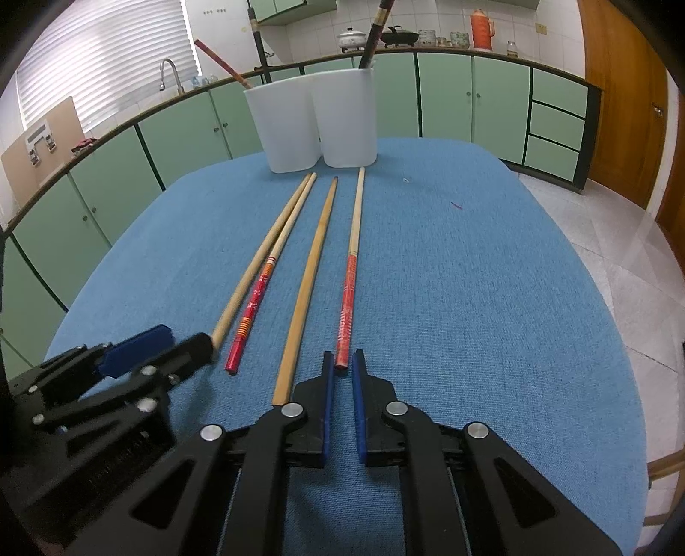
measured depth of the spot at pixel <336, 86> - 210 millimetres
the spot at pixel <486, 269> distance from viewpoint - 156 millimetres
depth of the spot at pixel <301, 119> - 252 millimetres
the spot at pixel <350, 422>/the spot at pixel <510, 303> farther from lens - the spot at pixel <510, 303>
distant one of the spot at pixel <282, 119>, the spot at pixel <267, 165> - the spot at pixel <267, 165>
